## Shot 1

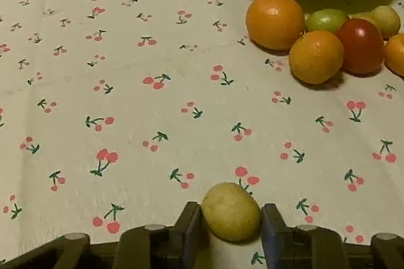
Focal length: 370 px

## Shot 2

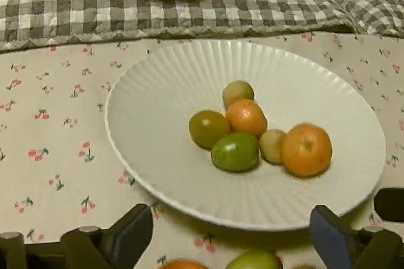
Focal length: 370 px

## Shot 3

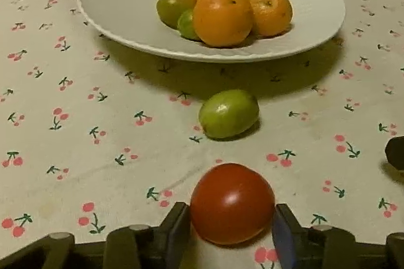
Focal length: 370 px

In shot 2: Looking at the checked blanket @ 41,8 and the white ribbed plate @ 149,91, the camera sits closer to the white ribbed plate.
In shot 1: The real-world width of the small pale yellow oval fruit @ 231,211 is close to 2.3 cm.
